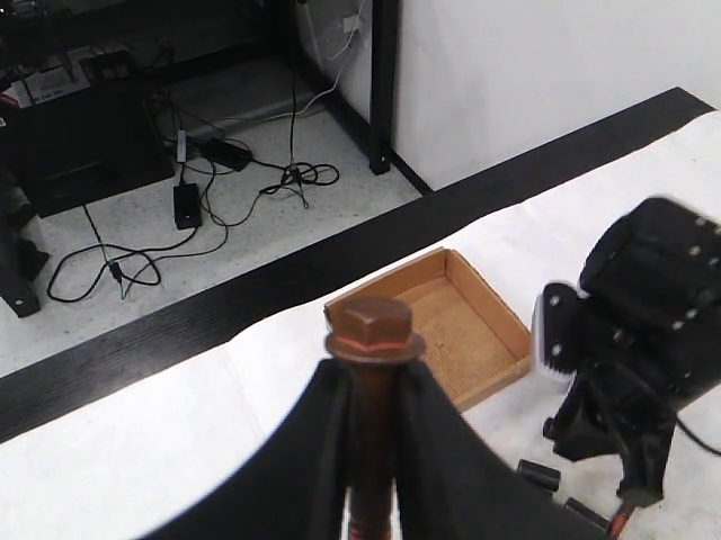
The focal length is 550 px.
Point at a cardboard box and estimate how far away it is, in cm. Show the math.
Location: (477, 340)
Edges: (383, 275), (490, 395)
Apparent size = √((490 - 383)² + (395 - 275)²) = 161 px
True size ≈ 16.1 cm
Distance from the camera = focal length × true size / apparent size = 550 × 16.1 / 161 = 55.0 cm
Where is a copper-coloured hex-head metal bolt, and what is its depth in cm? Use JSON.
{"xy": [372, 338], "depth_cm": 10.4}
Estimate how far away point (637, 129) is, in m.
0.792
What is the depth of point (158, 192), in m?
1.756
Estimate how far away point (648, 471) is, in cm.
35.2
